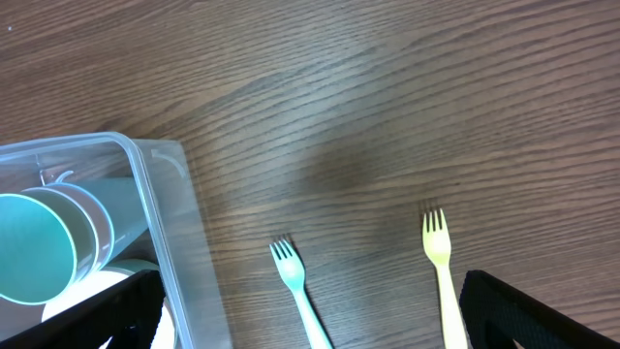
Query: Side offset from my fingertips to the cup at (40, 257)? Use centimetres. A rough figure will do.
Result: For the cup at (40, 257): 18 centimetres left.
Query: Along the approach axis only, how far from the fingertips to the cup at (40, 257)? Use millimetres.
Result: 96 millimetres ahead.
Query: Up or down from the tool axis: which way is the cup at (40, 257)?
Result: The gripper should go down.
